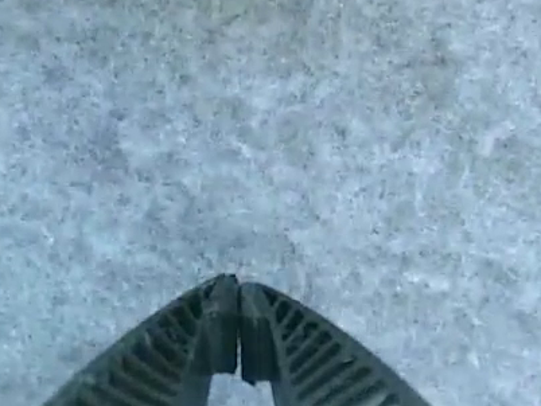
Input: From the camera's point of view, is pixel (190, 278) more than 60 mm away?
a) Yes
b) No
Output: a
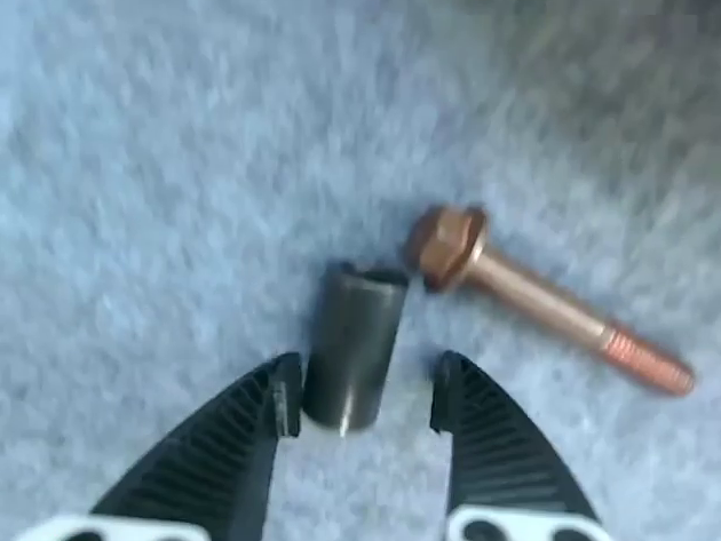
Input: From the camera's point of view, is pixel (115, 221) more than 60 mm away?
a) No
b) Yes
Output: b
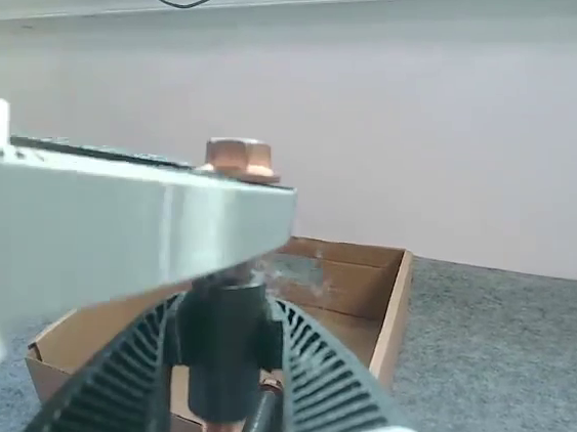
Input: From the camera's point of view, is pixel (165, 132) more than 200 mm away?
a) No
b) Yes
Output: b
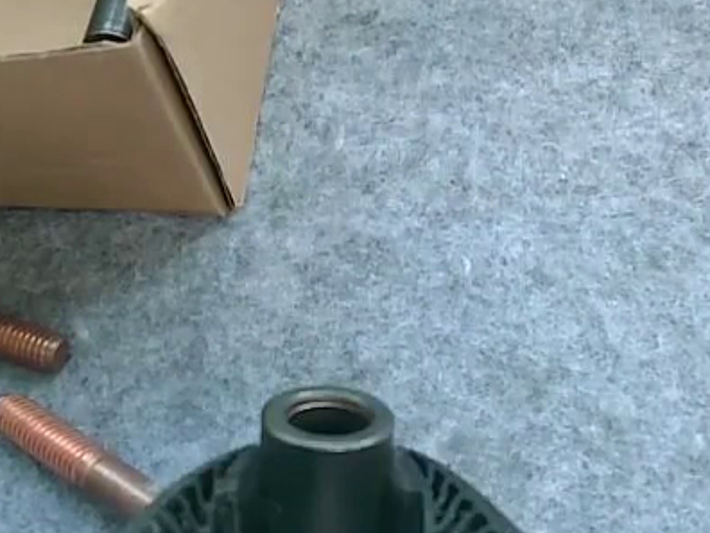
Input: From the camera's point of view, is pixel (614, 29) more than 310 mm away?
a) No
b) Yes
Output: a
